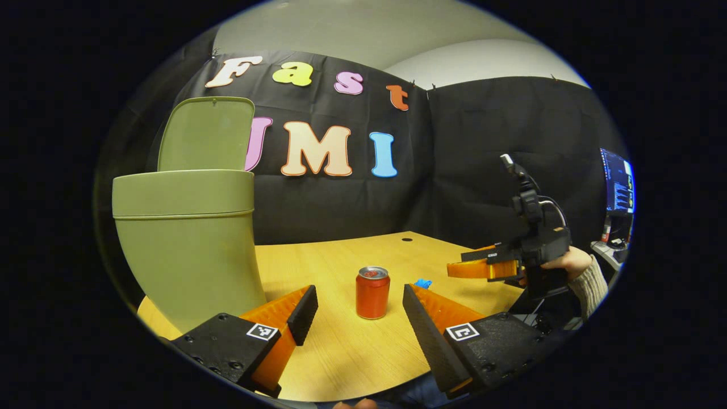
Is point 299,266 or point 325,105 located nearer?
point 299,266

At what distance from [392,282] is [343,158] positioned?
0.645 m

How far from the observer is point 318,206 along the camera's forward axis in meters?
0.768

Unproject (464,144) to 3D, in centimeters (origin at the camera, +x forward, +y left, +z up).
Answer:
(80.5, -54.7, 37.9)

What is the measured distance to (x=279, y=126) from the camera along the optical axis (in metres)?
0.658

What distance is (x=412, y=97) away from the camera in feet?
2.983

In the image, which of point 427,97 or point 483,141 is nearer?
point 483,141

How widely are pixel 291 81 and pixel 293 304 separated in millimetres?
1039

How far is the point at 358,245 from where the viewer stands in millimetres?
725

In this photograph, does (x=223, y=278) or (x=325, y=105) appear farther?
(x=325, y=105)

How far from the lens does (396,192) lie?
950mm

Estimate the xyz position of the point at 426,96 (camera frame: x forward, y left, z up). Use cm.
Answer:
(91.5, -41.9, 81.5)

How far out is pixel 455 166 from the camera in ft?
2.809

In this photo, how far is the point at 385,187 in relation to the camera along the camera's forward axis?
92.1 cm

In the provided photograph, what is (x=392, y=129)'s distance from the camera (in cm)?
91.9

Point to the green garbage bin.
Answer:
[187, 238]

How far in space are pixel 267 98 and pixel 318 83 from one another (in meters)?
0.303

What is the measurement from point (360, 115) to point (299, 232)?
2.393ft
